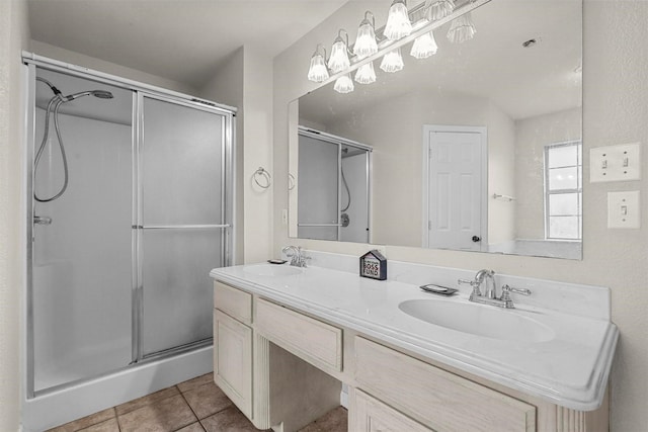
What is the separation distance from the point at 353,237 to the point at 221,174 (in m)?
1.20

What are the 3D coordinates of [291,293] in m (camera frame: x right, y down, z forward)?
(-0.13, 0.31, 1.20)

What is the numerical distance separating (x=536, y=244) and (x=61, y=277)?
8.85ft

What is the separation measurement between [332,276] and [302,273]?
0.71 feet

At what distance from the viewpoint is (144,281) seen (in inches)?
79.8

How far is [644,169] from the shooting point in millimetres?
842

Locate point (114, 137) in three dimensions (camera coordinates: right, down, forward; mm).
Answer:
(-1482, -560, 2129)

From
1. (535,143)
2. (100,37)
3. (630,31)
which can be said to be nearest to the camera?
(630,31)

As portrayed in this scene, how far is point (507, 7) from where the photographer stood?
114 centimetres

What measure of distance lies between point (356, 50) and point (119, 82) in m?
1.48

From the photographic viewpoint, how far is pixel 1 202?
38.1 inches

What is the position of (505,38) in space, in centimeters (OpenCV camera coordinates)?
(69, -67, 114)

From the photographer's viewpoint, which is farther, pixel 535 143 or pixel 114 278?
pixel 114 278

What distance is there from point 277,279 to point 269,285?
0.15 metres

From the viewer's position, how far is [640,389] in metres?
0.84

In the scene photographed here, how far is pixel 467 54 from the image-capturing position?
126cm

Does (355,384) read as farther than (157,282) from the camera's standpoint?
No

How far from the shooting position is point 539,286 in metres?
1.02

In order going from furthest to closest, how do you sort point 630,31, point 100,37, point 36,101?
point 100,37 > point 36,101 > point 630,31

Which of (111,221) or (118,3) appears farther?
(111,221)

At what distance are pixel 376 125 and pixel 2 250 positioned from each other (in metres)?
1.57

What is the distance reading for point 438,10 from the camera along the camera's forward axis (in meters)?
1.31

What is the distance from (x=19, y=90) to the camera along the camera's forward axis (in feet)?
4.70
